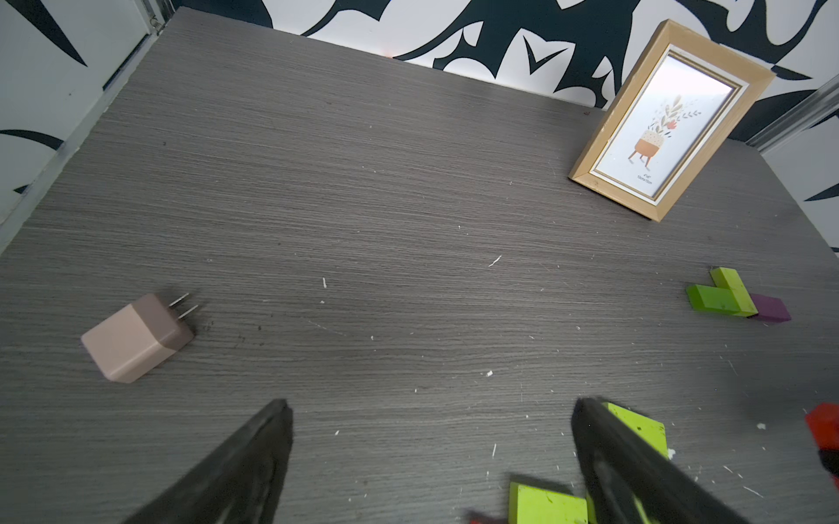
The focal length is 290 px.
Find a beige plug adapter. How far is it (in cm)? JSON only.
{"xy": [141, 335], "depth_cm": 20.4}
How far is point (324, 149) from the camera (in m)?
0.355
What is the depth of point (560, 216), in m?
0.392
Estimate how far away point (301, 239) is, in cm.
29.3
